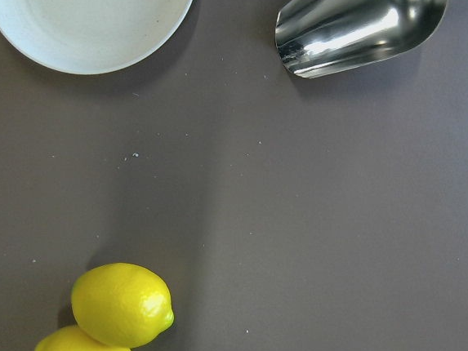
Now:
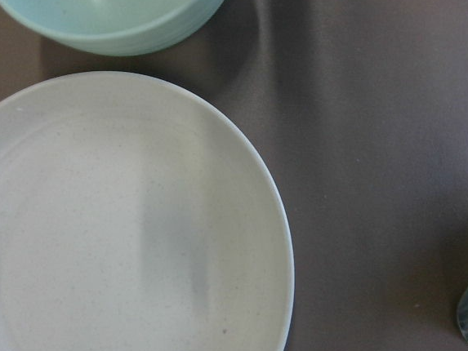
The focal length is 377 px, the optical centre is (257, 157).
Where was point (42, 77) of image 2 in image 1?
out of view
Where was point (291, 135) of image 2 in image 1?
out of view
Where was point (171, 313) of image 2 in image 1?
[131, 9]
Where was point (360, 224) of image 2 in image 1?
out of view
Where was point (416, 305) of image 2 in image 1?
[259, 31]
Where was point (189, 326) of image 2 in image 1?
[139, 17]
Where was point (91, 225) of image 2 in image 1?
out of view
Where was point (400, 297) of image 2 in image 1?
[252, 25]
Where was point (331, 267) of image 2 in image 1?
[221, 3]
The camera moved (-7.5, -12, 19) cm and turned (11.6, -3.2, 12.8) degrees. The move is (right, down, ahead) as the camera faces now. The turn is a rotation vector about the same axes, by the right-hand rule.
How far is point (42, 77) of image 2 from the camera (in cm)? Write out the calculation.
Match in image 1: out of view, so can't triangulate
Estimated depth ≈ 23.1 cm
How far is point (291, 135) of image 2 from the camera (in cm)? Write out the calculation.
Match in image 1: out of view, so can't triangulate
Estimated depth ≈ 21.0 cm
